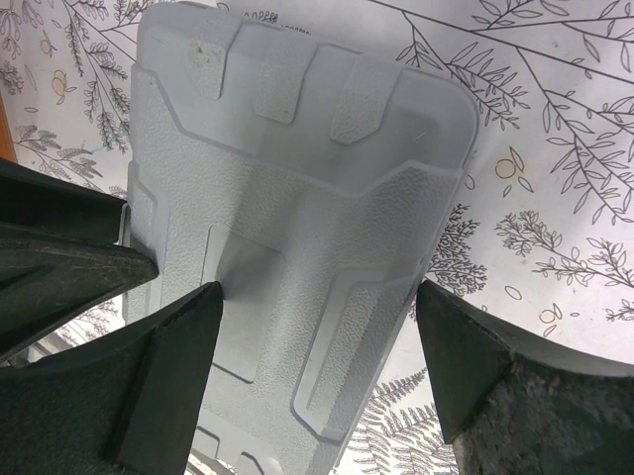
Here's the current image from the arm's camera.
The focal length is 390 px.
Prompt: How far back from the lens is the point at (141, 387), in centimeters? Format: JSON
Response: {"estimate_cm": 8.2}

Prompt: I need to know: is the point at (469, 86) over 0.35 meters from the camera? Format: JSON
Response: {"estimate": false}

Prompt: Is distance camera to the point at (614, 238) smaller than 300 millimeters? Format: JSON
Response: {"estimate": true}

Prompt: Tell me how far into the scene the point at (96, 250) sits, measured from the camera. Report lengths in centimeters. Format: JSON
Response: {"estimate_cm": 14.1}

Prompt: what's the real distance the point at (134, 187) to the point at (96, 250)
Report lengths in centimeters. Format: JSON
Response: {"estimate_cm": 2.7}

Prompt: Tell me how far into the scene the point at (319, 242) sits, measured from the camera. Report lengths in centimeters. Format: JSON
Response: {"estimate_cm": 12.9}

